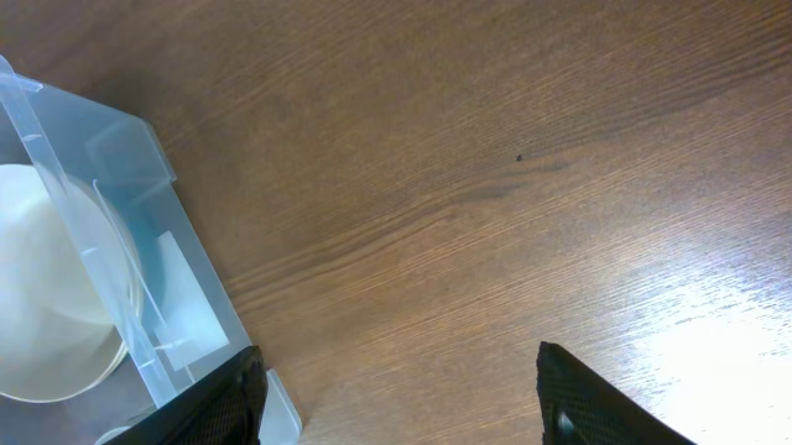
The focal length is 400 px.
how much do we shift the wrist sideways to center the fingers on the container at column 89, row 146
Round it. Close to 23 cm to the left.
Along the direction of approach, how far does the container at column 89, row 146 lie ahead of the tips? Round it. 22 cm.
